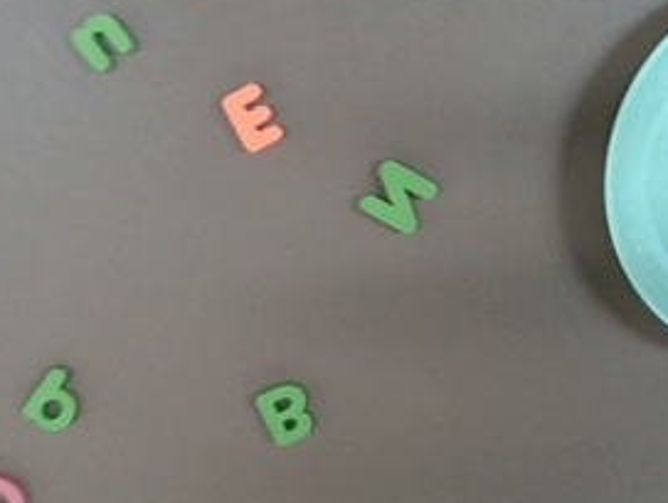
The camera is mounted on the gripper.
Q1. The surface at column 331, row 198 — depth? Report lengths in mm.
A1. 500 millimetres

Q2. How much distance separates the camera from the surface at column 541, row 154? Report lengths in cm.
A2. 50.7 centimetres

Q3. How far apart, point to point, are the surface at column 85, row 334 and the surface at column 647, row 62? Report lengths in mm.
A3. 315 millimetres

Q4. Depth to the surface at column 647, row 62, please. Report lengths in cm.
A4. 47.6 centimetres

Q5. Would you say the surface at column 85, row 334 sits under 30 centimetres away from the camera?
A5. Nope

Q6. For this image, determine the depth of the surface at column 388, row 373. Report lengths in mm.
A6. 521 millimetres

